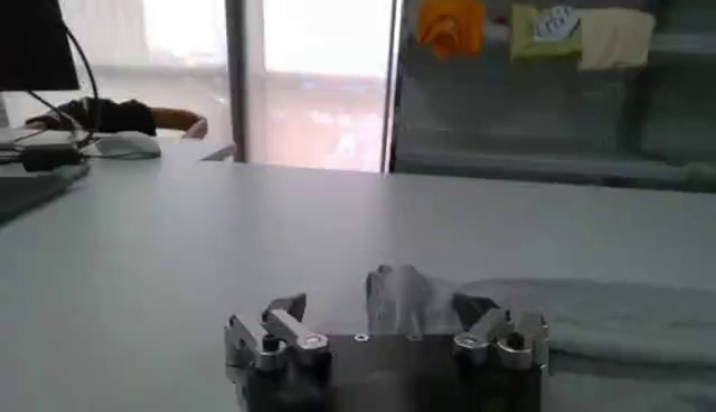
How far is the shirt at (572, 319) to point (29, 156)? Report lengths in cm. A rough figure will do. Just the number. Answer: 69
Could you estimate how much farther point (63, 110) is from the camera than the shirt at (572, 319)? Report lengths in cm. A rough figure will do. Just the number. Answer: 113
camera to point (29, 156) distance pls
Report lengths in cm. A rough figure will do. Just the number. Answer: 52
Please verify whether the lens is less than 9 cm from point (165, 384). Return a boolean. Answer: false
